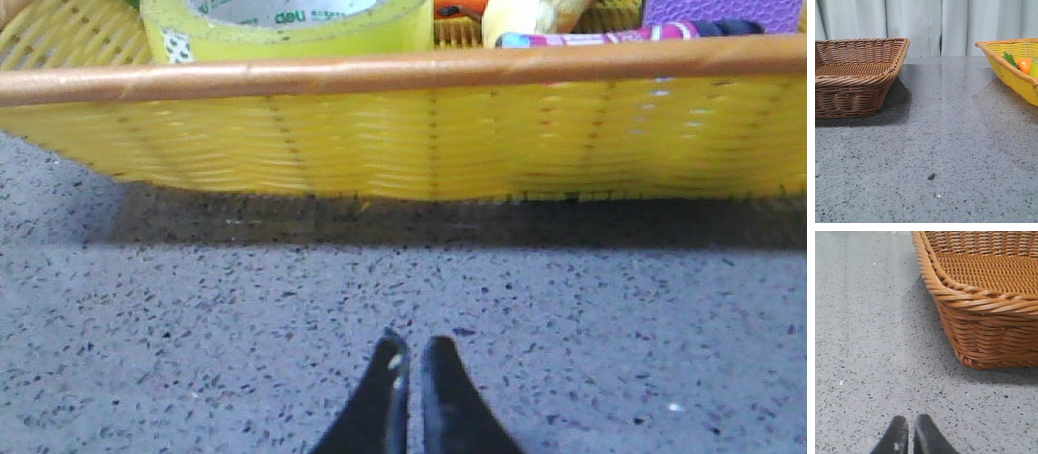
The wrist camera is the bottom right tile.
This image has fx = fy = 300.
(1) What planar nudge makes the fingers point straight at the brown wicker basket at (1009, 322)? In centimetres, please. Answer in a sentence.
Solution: The end effector points straight at the brown wicker basket at (1009, 322) after shifting 6.0 cm right and 3.2 cm up.
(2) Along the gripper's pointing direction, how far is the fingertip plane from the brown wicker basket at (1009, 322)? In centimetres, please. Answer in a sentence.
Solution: For the fingertips to be even with the brown wicker basket at (1009, 322), the arm must advance 7.9 cm.
